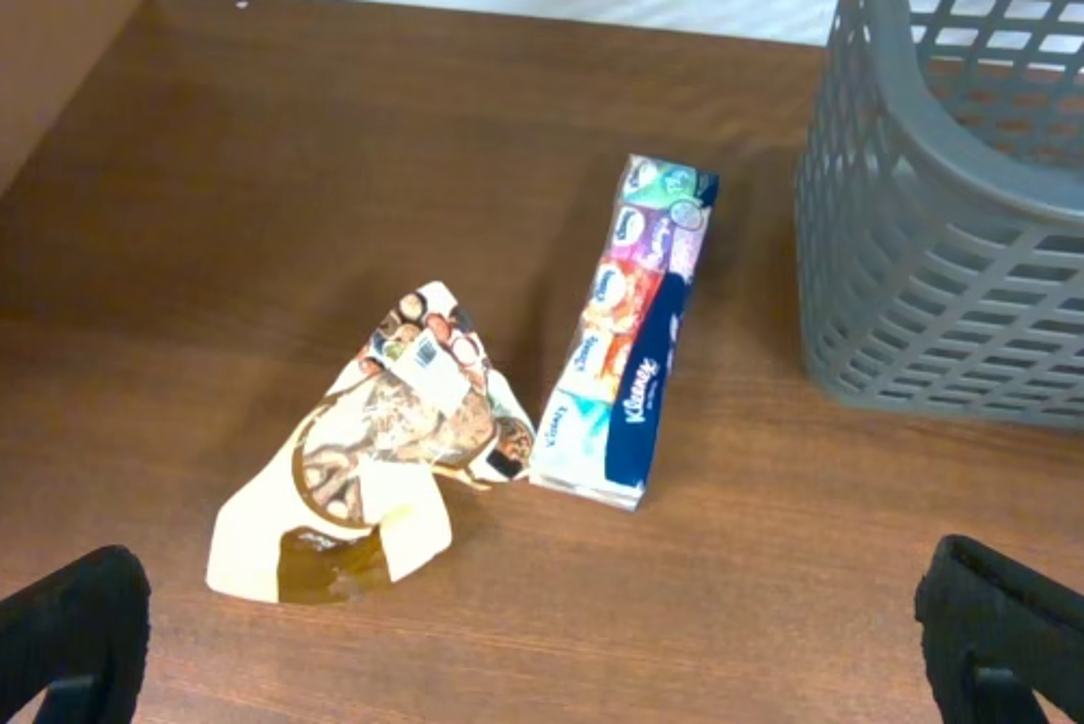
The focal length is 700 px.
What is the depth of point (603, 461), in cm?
43.1
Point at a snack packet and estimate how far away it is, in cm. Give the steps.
Pixel: (331, 526)
Opposite edges: (278, 602), (487, 357)
Size in the image = √((487 - 278)² + (602 - 357)²) = 322 px
True size ≈ 19.3 cm
Distance = focal length × true size / size in the image = 700 × 19.3 / 322 = 42.0 cm
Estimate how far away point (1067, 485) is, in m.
0.480
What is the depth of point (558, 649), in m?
0.431
